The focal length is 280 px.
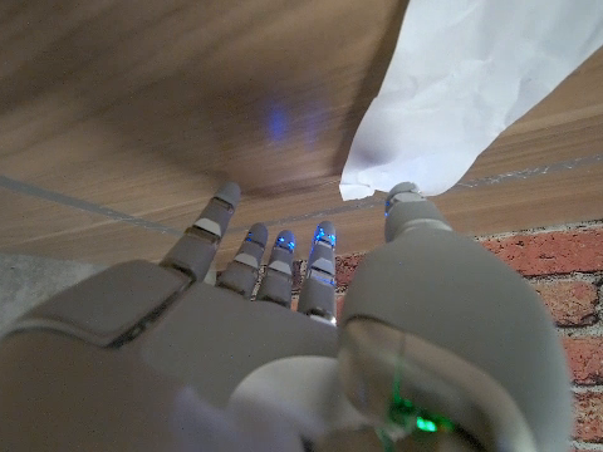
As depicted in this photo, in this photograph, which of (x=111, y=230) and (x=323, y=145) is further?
(x=111, y=230)

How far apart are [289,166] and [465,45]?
11.0 cm

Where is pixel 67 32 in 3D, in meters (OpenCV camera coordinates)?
(-0.076, -0.058, 0.092)

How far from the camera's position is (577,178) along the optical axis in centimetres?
25.1

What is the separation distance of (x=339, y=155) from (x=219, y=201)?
8.4cm

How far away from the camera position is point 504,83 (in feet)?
0.41

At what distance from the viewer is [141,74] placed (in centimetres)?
11.0

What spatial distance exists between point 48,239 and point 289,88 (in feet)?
1.08

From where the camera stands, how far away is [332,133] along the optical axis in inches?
6.19

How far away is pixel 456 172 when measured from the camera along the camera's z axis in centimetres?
17.8

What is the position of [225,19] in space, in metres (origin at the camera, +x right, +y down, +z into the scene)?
(-0.025, -0.062, 0.093)

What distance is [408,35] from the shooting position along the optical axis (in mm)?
99

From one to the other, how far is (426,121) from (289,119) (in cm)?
6.9

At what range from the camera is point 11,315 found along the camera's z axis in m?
0.34

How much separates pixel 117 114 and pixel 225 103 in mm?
50

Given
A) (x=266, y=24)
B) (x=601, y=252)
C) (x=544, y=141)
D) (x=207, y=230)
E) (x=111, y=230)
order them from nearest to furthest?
(x=266, y=24) → (x=207, y=230) → (x=544, y=141) → (x=111, y=230) → (x=601, y=252)

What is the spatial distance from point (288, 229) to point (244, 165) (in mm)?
159

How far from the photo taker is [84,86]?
0.371 ft

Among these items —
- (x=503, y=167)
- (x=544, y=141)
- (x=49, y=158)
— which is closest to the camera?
(x=49, y=158)

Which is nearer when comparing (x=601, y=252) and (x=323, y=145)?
(x=323, y=145)

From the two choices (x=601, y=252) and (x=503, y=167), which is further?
(x=601, y=252)

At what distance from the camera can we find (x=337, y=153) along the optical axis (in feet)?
0.59

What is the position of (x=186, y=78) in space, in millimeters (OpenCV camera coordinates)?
(-46, -55, 114)
